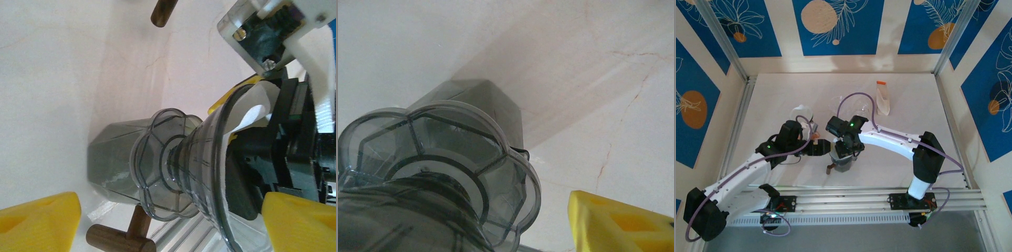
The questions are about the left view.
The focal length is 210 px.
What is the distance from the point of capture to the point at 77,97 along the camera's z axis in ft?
0.731

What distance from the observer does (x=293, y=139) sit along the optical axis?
4.11 inches

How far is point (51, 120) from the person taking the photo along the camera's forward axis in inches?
7.99

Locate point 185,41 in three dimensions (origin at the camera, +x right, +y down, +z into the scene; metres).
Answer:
(0.029, -0.145, 0.357)

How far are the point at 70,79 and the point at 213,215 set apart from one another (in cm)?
19.8

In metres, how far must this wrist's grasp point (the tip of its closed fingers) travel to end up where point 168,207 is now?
0.077

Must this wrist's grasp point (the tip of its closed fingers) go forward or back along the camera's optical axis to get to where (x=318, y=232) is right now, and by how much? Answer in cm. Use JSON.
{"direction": "back", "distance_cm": 3.3}

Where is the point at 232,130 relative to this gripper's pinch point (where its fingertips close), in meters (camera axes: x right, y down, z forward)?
(0.033, -0.033, 0.019)

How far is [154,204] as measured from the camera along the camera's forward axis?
15.7 cm

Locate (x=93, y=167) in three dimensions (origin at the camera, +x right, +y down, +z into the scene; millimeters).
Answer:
(-78, 43, 214)

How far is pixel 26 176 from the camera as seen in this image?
18.4 centimetres

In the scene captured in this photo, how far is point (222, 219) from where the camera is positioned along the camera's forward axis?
0.095 metres

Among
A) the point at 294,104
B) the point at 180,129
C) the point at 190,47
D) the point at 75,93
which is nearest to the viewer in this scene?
the point at 294,104

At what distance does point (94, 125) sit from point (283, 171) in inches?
7.54

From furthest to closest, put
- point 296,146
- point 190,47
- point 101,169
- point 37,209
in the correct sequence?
point 190,47, point 101,169, point 296,146, point 37,209

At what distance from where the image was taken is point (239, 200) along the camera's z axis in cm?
12.6

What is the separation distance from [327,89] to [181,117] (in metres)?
0.108

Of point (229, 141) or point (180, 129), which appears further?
point (180, 129)

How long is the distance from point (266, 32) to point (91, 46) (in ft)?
0.677

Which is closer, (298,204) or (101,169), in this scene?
(298,204)

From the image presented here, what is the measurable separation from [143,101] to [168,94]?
5.1 centimetres

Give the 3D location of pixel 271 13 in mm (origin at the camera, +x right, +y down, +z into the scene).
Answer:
(44, -48, 87)

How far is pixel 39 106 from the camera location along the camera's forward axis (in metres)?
0.198

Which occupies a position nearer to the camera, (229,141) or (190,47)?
(229,141)

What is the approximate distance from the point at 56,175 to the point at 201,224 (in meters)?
0.242

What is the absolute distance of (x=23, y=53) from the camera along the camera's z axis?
19.3cm

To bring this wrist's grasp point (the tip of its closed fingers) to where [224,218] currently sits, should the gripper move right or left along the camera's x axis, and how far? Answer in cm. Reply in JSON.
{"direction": "right", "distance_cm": 2.5}
